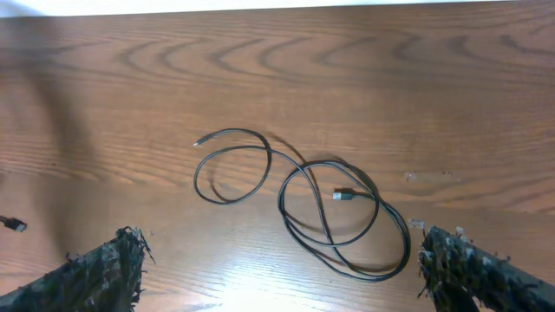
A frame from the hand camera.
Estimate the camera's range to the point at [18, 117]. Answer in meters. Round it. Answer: 0.59 meters
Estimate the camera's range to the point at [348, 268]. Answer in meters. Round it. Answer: 0.44 meters
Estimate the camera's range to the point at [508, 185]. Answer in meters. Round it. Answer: 0.43 meters
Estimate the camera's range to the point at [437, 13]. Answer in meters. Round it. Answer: 0.48 meters
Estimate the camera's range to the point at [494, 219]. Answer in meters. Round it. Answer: 0.42 meters
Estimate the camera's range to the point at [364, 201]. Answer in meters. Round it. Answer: 0.45 meters
